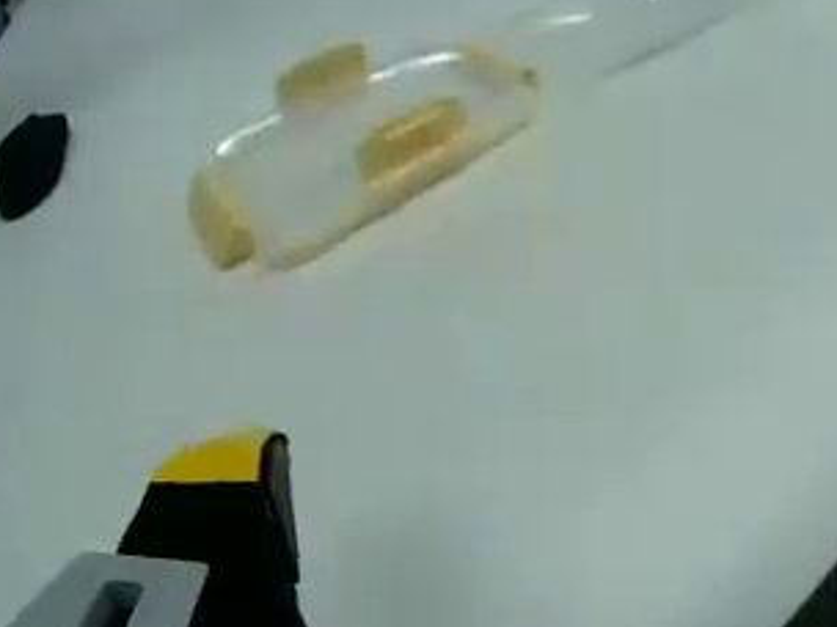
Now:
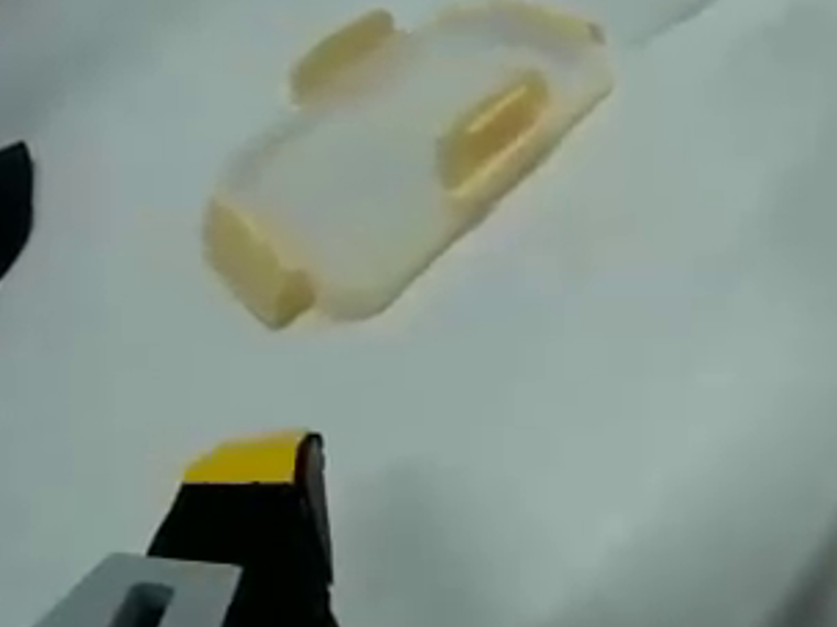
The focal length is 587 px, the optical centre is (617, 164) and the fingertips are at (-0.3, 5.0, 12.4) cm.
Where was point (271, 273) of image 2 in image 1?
[224, 228]
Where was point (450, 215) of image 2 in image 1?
[369, 201]
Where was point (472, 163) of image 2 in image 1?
[386, 164]
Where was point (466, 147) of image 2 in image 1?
[380, 151]
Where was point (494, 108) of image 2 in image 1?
[407, 125]
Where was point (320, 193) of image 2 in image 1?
[279, 178]
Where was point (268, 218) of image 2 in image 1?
[231, 187]
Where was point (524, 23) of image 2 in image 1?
[473, 63]
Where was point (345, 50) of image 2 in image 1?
[320, 70]
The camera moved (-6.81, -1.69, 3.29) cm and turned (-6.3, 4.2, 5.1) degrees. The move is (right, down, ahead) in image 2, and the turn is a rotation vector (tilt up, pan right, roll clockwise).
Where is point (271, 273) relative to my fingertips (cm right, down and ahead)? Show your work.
Match in image 1: (224, 228)
Lens distortion: too large to triangulate
Estimated depth ≈ 16.9 cm
Right of the camera ≈ -11.6 cm
Down from the camera ≈ 3.6 cm
From the fingertips = (right, down, depth) - fingertips = (-11.6, 3.6, 16.9) - (-0.3, 5.0, 12.4) = (-11.3, -1.4, 4.5) cm
Between the fingers? no
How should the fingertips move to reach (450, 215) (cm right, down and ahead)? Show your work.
Match in image 1: (369, 201)
Lens distortion: too large to triangulate
Estimated depth ≈ 20.0 cm
Right of the camera ≈ -5.9 cm
Down from the camera ≈ 1.8 cm
From the fingertips = (right, down, depth) - fingertips = (-5.9, 1.8, 20.0) - (-0.3, 5.0, 12.4) = (-5.6, -3.2, 7.6) cm
Between the fingers? no
